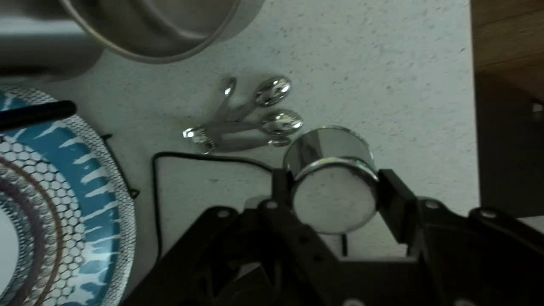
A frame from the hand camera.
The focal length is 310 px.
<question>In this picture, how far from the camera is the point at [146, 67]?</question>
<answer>38.2cm.</answer>
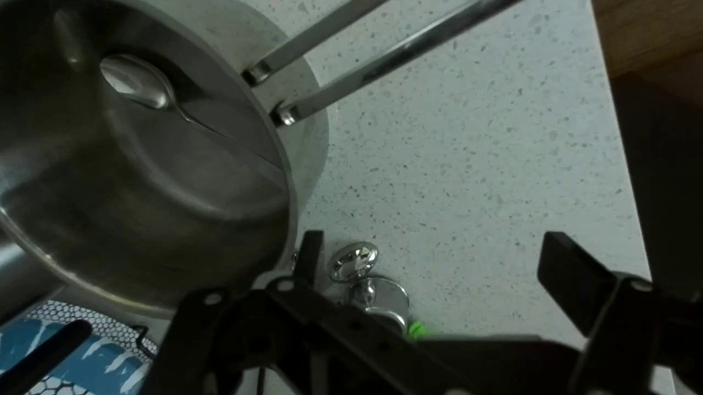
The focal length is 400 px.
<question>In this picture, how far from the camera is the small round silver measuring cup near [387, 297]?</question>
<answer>31.0cm.</answer>
